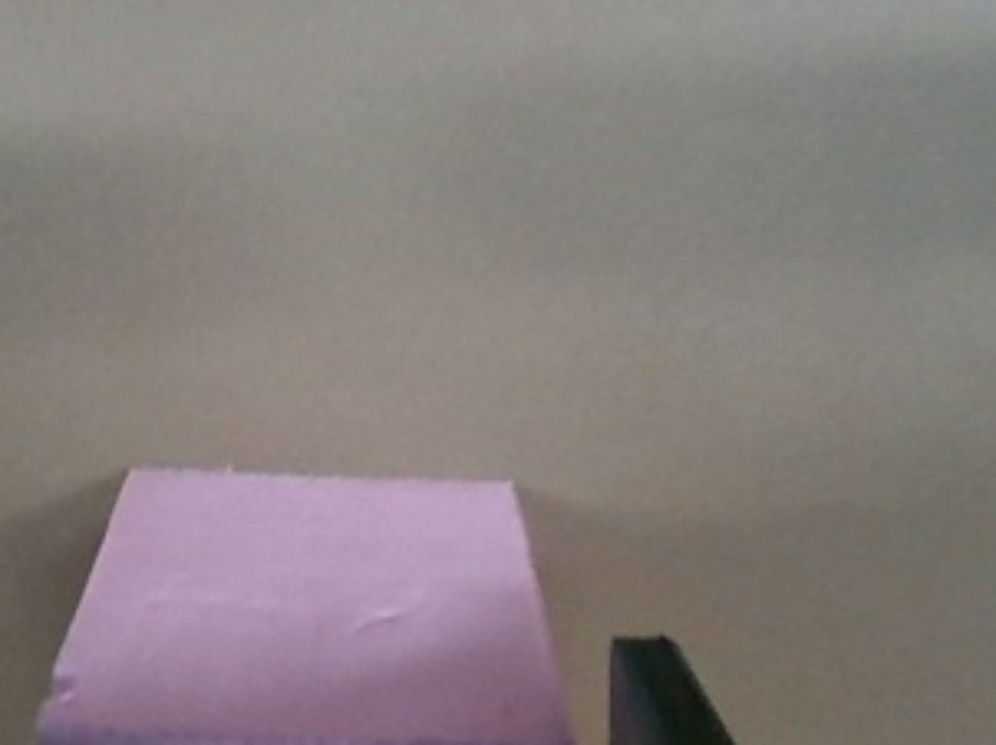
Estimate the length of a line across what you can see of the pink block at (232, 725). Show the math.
True size ≈ 5.8 cm
Opposite edges: (37, 725), (568, 725)
Size in pixels = 568 - 37 = 531 px
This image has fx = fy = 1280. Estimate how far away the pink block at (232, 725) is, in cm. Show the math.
Distance from the camera = focal length × true size / size in pixels = 1280 × 5.8 / 531 = 14.0 cm
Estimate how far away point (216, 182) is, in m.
0.188
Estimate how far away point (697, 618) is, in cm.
20.1
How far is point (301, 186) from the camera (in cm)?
18.8
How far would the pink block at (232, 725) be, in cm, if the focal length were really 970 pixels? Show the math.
Distance from the camera = focal length × true size / size in pixels = 970 × 5.8 / 531 = 10.6 cm
